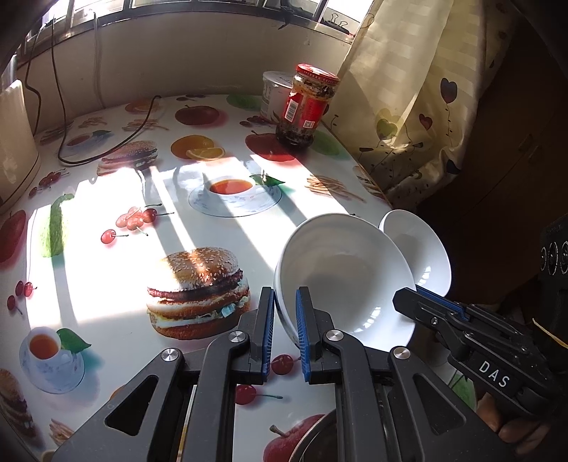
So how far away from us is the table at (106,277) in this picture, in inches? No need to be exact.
6in.

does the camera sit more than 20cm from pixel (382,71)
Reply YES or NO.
YES.

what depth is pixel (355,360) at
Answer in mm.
63mm.

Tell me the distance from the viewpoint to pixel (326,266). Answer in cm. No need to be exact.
16cm.

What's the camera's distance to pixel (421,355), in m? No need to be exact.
0.20m.

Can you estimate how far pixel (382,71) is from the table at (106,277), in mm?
578mm.

